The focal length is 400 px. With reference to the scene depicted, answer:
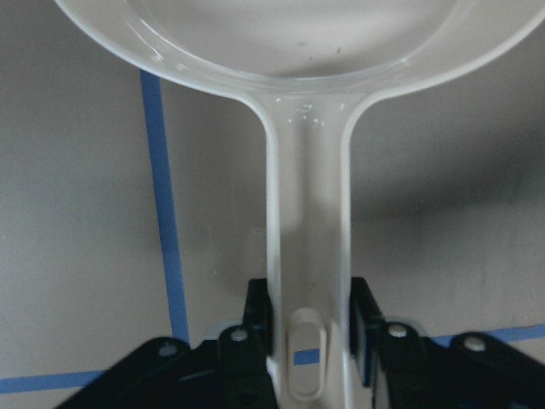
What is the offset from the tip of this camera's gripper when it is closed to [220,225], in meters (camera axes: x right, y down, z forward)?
(-0.045, -0.026, 0.067)

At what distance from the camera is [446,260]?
24.0 centimetres

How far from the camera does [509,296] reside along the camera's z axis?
24.8 cm

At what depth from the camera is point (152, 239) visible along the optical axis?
22.5 centimetres

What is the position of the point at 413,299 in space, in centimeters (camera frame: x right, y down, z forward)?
(8.2, 5.9, 24.3)

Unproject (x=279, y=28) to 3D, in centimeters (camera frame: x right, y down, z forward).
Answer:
(0.0, -8.2, 18.7)

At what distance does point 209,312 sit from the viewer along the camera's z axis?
9.25 inches

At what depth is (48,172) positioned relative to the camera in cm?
21.5

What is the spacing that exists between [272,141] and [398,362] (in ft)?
0.275

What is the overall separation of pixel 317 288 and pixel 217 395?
77mm

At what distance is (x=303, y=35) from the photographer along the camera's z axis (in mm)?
188

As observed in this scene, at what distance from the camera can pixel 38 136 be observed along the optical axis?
0.211m

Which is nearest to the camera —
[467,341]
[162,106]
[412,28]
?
[467,341]

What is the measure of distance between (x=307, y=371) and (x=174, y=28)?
164 millimetres

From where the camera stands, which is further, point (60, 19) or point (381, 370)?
point (60, 19)

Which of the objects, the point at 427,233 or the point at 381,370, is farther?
the point at 427,233

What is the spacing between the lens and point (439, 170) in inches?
9.08

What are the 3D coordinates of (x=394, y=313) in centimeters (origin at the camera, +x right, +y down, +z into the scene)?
(7.0, 6.7, 24.4)

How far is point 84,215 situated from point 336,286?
5.93 inches

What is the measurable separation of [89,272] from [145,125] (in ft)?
0.292

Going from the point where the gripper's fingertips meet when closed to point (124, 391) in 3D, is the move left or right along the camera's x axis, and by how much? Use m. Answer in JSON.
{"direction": "left", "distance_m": 0.046}

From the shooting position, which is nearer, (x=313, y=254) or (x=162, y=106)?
(x=313, y=254)

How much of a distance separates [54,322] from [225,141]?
0.471ft

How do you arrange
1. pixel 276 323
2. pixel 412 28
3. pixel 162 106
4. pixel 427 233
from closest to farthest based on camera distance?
pixel 276 323 < pixel 412 28 < pixel 162 106 < pixel 427 233

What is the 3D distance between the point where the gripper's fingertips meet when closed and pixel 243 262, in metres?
0.079

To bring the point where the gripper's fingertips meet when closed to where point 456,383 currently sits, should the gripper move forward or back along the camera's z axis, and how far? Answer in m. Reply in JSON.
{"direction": "back", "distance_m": 0.059}

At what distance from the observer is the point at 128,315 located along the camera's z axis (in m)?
0.232
